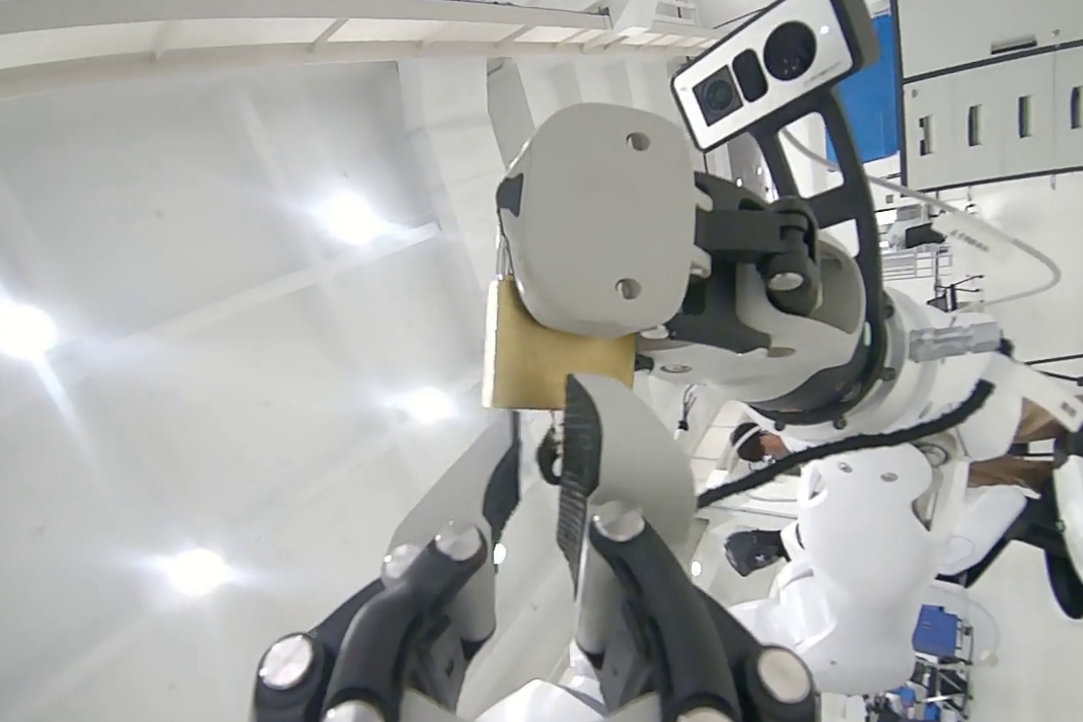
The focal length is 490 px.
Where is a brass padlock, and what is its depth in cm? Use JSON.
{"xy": [529, 358], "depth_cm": 12.6}
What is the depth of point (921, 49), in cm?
119.4
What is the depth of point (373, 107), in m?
3.553
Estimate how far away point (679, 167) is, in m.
0.117
